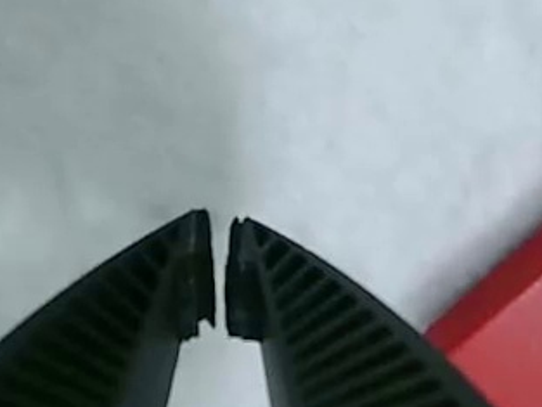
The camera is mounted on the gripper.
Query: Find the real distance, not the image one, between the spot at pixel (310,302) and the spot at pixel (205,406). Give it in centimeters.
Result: 5.3 centimetres
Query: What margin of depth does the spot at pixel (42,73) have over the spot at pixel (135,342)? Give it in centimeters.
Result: 2.3 centimetres
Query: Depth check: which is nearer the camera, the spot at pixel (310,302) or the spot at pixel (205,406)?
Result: The spot at pixel (310,302)
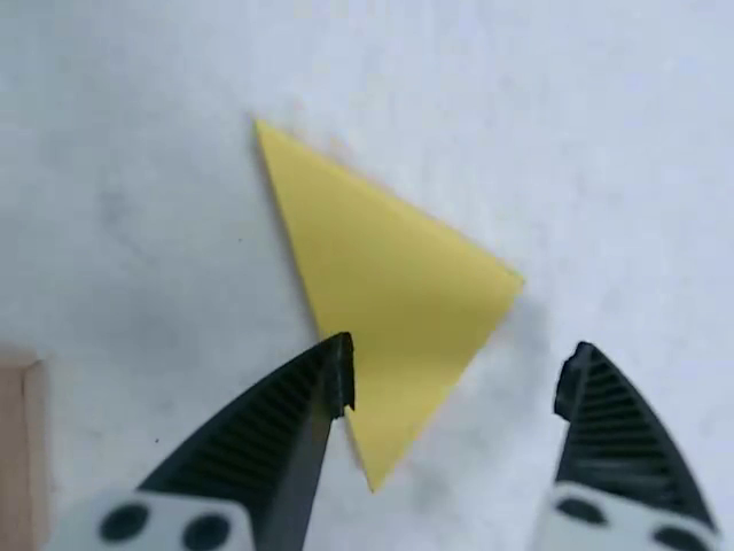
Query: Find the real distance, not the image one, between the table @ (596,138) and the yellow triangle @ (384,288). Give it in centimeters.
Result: 6.1 centimetres
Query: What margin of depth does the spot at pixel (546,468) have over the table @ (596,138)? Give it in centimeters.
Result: 2.2 centimetres
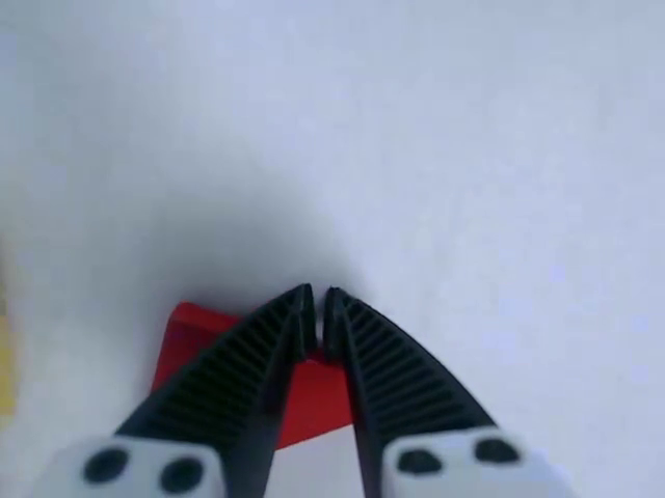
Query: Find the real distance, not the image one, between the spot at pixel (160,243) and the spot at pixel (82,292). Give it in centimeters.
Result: 2.8 centimetres
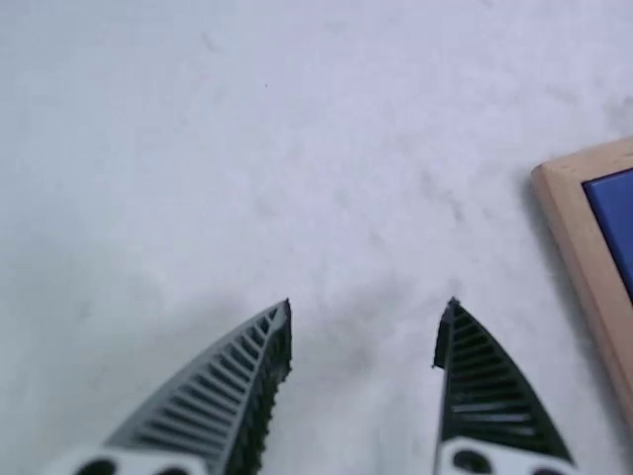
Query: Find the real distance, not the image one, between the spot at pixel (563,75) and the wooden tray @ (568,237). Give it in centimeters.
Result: 6.1 centimetres
